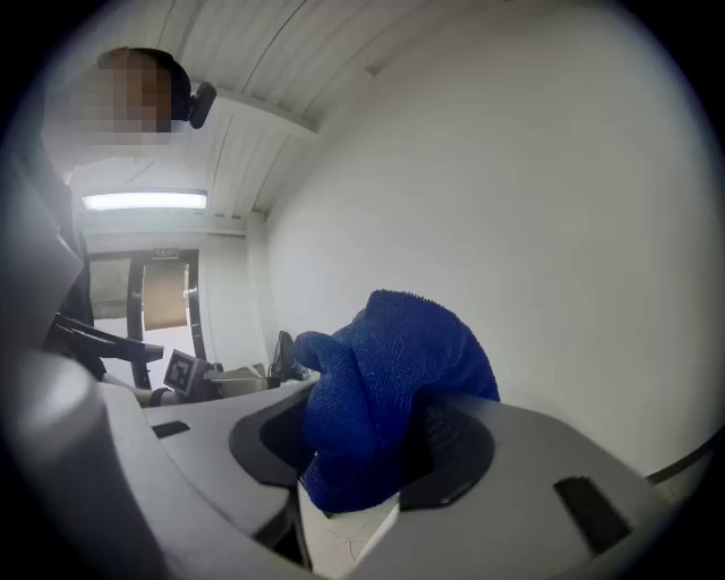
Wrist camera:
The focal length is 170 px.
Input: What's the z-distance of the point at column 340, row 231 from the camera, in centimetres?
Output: 97.3 centimetres
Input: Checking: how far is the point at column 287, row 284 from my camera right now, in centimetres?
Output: 144.3 centimetres
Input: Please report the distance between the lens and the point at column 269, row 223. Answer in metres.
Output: 1.748 metres
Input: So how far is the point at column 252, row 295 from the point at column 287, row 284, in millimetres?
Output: 596 millimetres
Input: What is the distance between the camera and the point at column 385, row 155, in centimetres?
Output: 74.5 centimetres
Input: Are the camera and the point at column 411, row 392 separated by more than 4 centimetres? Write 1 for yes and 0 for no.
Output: 1
